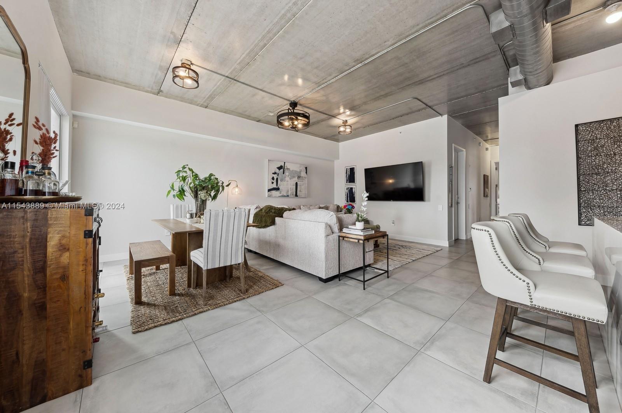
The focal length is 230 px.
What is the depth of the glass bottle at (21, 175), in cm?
127.1
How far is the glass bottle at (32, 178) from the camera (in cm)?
126.1
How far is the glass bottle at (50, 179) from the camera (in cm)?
135.2
